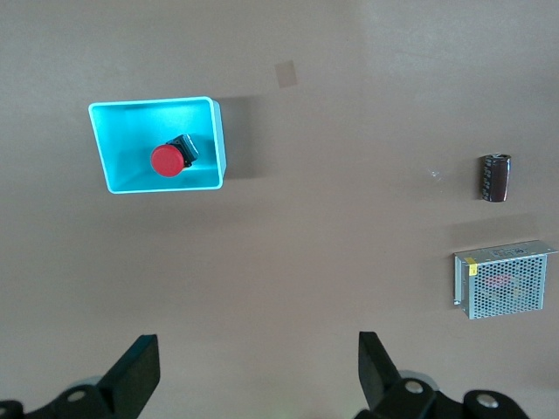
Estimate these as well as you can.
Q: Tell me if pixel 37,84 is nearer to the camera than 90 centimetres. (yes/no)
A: yes
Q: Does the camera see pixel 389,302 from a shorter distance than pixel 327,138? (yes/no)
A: no
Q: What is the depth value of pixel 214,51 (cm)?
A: about 42.2 centimetres
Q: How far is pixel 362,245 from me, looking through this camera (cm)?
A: about 51.2 centimetres
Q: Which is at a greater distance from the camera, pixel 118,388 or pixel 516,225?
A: pixel 516,225
